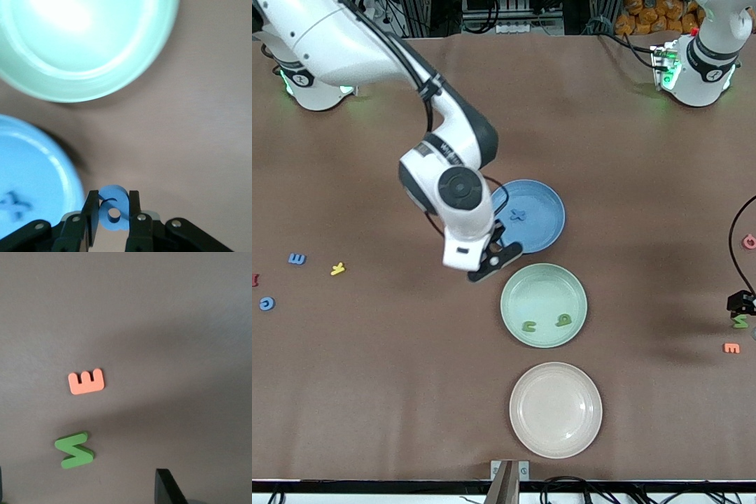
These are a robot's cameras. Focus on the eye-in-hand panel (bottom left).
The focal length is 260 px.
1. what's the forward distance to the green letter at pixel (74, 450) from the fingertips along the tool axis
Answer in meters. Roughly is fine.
0.09
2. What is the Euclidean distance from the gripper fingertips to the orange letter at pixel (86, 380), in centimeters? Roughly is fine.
10
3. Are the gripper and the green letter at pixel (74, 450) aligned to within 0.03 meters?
yep
